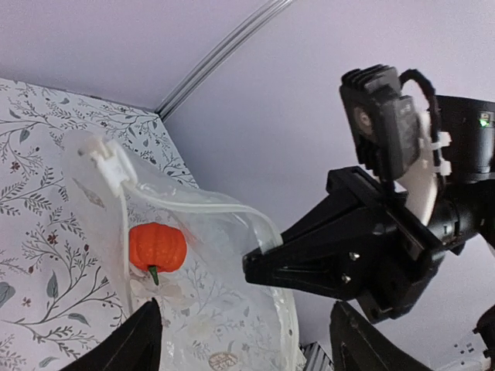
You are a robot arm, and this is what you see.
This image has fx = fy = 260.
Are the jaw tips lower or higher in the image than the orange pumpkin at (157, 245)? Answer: lower
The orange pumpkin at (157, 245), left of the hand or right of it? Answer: left
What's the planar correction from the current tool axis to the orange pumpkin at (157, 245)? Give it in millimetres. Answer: 104 millimetres left / 105 millimetres down
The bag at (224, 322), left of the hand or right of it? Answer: left
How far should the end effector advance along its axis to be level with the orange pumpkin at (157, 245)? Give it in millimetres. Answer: 168 millimetres
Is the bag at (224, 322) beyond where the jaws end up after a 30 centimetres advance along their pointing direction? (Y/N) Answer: N
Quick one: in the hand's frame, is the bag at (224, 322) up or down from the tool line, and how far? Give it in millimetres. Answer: 293 millimetres down
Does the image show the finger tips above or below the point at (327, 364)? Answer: above
